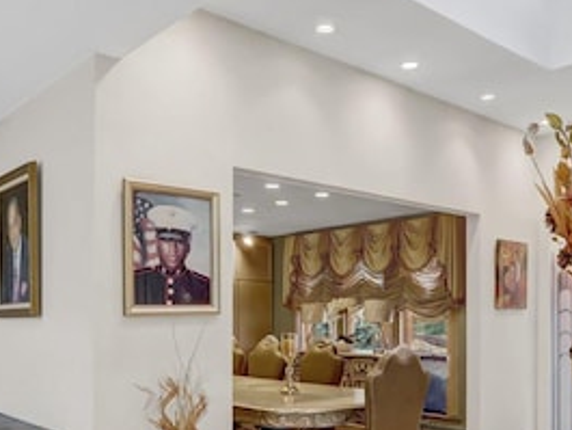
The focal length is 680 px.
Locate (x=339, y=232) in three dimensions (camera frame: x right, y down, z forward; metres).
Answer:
(0.68, 0.23, 8.30)

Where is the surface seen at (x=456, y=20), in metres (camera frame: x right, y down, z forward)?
(0.88, -0.98, 3.54)

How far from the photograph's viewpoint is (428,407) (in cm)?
721

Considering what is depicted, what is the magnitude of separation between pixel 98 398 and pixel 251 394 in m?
2.05

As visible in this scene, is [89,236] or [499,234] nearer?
[89,236]

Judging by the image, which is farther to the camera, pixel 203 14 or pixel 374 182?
pixel 374 182

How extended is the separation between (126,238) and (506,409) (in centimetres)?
328

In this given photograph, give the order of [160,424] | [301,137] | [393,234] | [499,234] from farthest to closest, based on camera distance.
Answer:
[393,234]
[499,234]
[301,137]
[160,424]

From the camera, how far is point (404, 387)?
403 centimetres

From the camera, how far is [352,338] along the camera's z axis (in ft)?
27.1

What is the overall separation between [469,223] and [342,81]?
1626mm

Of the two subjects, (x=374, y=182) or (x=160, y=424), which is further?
(x=374, y=182)

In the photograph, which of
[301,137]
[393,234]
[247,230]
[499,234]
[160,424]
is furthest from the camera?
[247,230]

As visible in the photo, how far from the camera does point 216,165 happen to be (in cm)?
344

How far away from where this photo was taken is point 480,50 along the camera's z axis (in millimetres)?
3878

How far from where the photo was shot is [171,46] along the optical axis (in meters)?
3.36

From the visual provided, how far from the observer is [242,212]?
784 centimetres

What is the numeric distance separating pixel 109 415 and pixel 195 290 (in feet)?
2.26

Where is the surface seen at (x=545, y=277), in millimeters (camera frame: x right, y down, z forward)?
(2133, 515, 5386)

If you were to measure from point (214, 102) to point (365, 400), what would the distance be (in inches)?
74.0

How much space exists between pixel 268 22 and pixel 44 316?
5.97 feet

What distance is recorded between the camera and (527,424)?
509 cm

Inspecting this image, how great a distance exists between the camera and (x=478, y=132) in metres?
5.03
